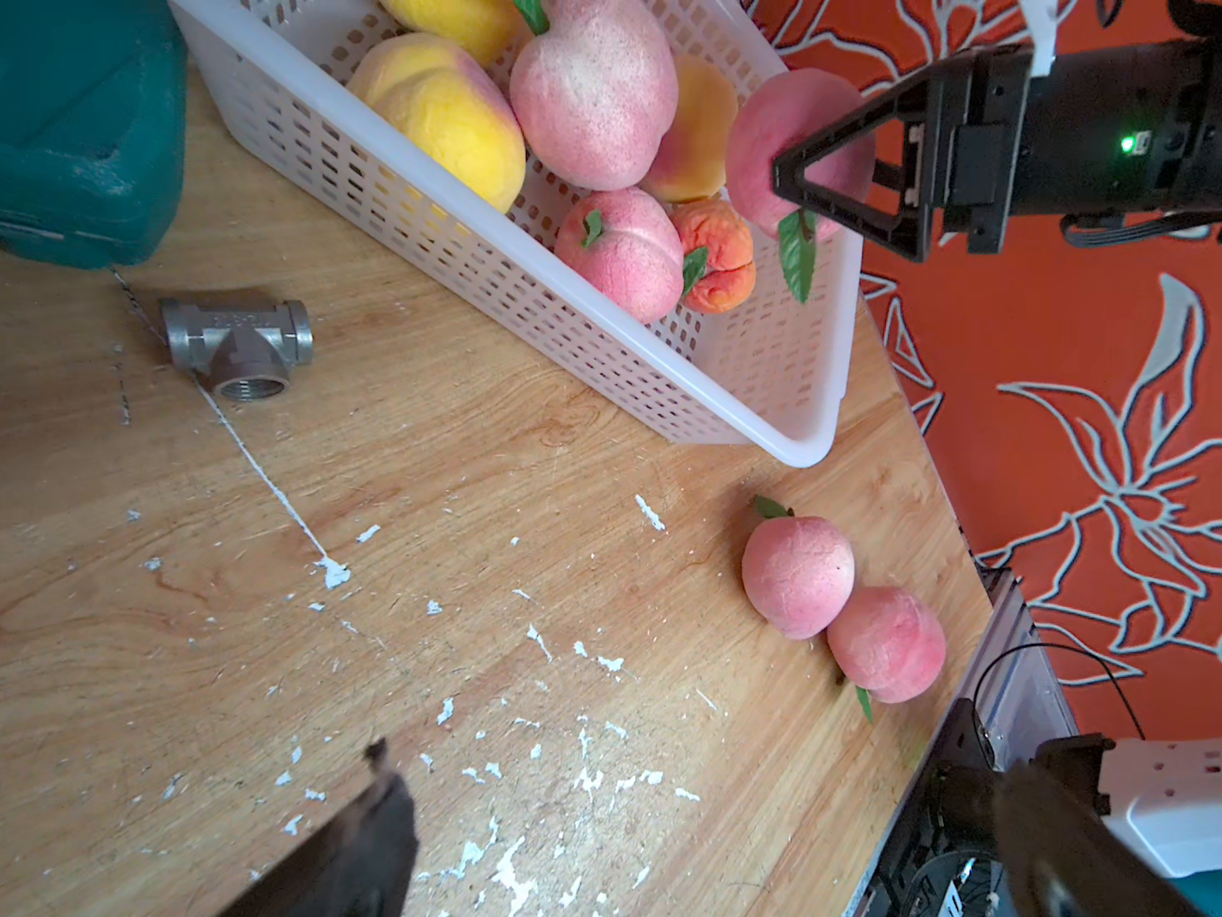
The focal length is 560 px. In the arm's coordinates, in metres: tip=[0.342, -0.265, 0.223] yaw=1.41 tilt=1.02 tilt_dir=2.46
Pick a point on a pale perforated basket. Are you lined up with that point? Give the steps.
Pale perforated basket: at (771, 386)
Where the gripper would land if lowered straight down: (394, 744)
Error right in the image ≈ 0.172 m
Error up in the image ≈ 0.194 m
Image right, in the arm's axes = (cos(yaw), sin(yaw)) = (cos(1.41), sin(1.41)) = (0.160, 0.987)
Image up, in the arm's axes = (-sin(yaw), cos(yaw)) = (-0.987, 0.160)
Move = error right × image right + error up × image up = 0.172 × (0.160, 0.987) + 0.194 × (-0.987, 0.160) = (-0.164, 0.201) m
New position = tip + move = (0.342, -0.265) + (-0.164, 0.201) = (0.178, -0.064) m
Distance to move = √((-0.164)² + 0.201²) = 0.259 m
Lined up (within 0.02 m)? 0.259 ≥ 0.02, so no
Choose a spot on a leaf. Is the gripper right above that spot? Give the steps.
Leaf: at (798, 247)
Where the gripper would land if lowered straight down: (394, 744)
Error right in the image ≈ 0.128 m
Error up in the image ≈ 0.228 m
Image right, in the arm's axes = (cos(yaw), sin(yaw)) = (cos(1.41), sin(1.41)) = (0.160, 0.987)
Image up, in the arm's axes = (-sin(yaw), cos(yaw)) = (-0.987, 0.160)
Move = error right × image right + error up × image up = 0.128 × (0.160, 0.987) + 0.228 × (-0.987, 0.160) = (-0.205, 0.163) m
New position = tip + move = (0.342, -0.265) + (-0.205, 0.163) = (0.137, -0.102) m
Distance to move = √((-0.205)² + 0.163²) = 0.262 m
Lined up (within 0.02 m)? 0.262 ≥ 0.02, so no
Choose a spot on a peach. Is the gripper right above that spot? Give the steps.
Peach: at (621, 247)
Where the gripper would land if lowered straight down: (394, 744)
Error right in the image ≈ 0.053 m
Error up in the image ≈ 0.225 m
Image right, in the arm's axes = (cos(yaw), sin(yaw)) = (cos(1.41), sin(1.41)) = (0.160, 0.987)
Image up, in the arm's axes = (-sin(yaw), cos(yaw)) = (-0.987, 0.160)
Move = error right × image right + error up × image up = 0.053 × (0.160, 0.987) + 0.225 × (-0.987, 0.160) = (-0.214, 0.088) m
New position = tip + move = (0.342, -0.265) + (-0.214, 0.088) = (0.128, -0.177) m
Distance to move = √((-0.214)² + 0.088²) = 0.231 m
Lined up (within 0.02 m)? 0.231 ≥ 0.02, so no
